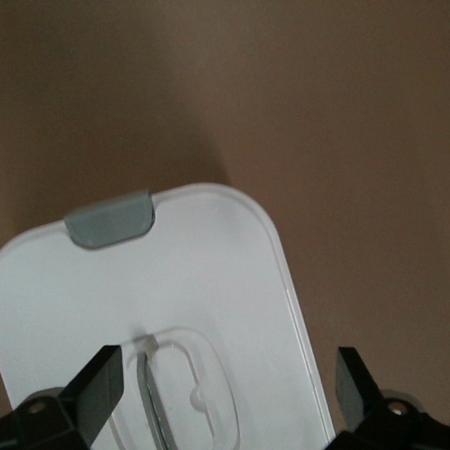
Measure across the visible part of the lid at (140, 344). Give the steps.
Actual span ≈ 22.9 cm
Endpoints: (4, 381), (297, 302)
Apparent span = √((297 − 4)² + (381 − 302)²) = 303 px
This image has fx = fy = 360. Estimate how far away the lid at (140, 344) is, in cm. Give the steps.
Depth = focal length × actual span ÷ apparent span = 360 × 22.9 ÷ 303 = 27.2 cm
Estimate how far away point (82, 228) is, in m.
0.262
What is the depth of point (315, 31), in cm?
42.4
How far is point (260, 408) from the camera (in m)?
0.283
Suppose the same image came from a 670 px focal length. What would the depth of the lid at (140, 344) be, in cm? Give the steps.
Depth = focal length × actual span ÷ apparent span = 670 × 22.9 ÷ 303 = 50.6 cm
